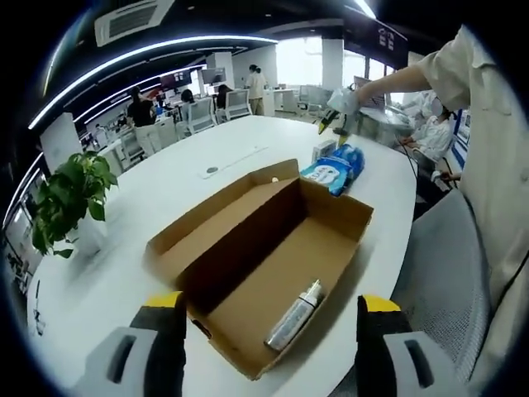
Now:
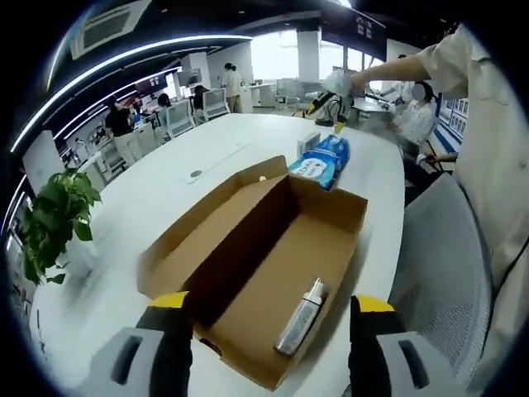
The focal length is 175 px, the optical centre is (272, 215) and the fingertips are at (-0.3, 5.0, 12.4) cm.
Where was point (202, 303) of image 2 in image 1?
[201, 291]
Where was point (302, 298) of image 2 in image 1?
[299, 297]
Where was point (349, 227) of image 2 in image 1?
[352, 234]
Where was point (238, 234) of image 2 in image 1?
[240, 232]
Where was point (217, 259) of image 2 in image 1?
[218, 253]
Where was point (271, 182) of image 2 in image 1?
[281, 184]
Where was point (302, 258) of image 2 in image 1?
[304, 260]
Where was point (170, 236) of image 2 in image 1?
[177, 229]
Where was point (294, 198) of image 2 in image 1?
[303, 202]
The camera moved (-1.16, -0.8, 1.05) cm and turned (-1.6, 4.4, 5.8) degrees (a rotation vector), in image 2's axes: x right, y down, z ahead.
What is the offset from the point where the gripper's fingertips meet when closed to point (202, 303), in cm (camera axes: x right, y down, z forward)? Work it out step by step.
In image 1: (201, 291)
Lens distortion: too large to triangulate
Depth by eye ≈ 21.5 cm
Right of the camera ≈ -10.1 cm
Down from the camera ≈ 12.5 cm
Offset = (right, down, depth) − fingertips = (-10.1, 12.5, 21.5) − (-0.3, 5.0, 12.4) = (-9.8, 7.5, 9.1) cm
Would the fingertips close on that exact spot? no
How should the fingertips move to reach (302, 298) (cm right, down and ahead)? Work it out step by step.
In image 1: (299, 297)
Lens distortion: small
Without the rotation = (299, 297) rotated by (1.6, -4.4, -5.8) degrees = (293, 288)
Disparity in y = 288 − 298 = -10 px
Pixels from centre = 288 − 215 = 73 px
Depth = (focal length × move down − pixels from centre × move ahead) / disparity = (175 × (-0.8) − 73 × 1.05) / (-10) = (-140 − 76.65) / (-10) = -216.65 / (-10) = 21.7 cm
Right of the camera ≈ 4.1 cm
Down from the camera ≈ 11.3 cm
Offset = (right, down, depth) − fingertips = (4.1, 11.3, 21.7) − (-0.3, 5.0, 12.4) = (4.4, 6.3, 9.3) cm
Would the fingertips close on that exact spot? no
